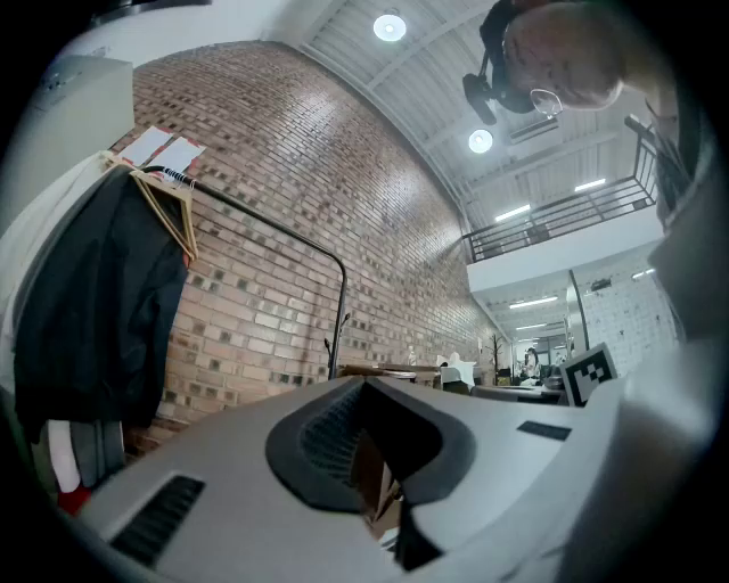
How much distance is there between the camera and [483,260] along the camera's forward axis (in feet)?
10.838

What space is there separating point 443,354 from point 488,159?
509.7cm

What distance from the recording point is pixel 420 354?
1526 mm

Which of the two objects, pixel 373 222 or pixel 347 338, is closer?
pixel 347 338

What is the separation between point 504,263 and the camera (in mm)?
3015

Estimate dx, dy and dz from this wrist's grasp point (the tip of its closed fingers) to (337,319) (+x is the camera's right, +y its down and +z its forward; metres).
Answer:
(-0.130, 0.074, 0.633)

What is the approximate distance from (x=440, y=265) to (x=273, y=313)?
7.131 ft

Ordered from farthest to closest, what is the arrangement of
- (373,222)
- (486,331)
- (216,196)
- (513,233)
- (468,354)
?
(486,331) → (513,233) → (468,354) → (373,222) → (216,196)

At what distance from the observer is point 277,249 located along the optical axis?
0.832 m

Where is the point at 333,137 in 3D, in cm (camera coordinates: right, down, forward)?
(-31.5, -148.6, 133.6)

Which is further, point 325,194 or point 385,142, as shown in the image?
point 385,142

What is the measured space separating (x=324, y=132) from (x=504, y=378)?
5968 mm

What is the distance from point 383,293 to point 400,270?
356 mm

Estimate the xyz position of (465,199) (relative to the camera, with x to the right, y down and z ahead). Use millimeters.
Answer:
(3023, -2754, 4481)

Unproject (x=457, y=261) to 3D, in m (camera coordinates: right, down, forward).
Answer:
(1.711, -0.542, 2.988)

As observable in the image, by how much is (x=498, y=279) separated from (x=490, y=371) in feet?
7.776

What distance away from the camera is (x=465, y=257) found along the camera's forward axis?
3.545m

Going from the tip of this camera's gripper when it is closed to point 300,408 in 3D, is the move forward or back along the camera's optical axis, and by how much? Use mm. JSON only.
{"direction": "back", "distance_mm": 41}

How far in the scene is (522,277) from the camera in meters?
2.710

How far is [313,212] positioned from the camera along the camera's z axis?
1035 millimetres

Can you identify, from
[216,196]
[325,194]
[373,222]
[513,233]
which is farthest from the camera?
[513,233]

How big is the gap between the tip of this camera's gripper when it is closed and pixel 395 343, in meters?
1.279

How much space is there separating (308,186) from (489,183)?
17.853ft

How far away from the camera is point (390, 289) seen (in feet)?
4.587

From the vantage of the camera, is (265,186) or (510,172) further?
(510,172)

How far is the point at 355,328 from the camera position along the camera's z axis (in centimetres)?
107.8

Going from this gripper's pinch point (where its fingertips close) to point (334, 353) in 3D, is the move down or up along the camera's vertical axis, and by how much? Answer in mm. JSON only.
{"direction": "down", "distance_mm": 208}
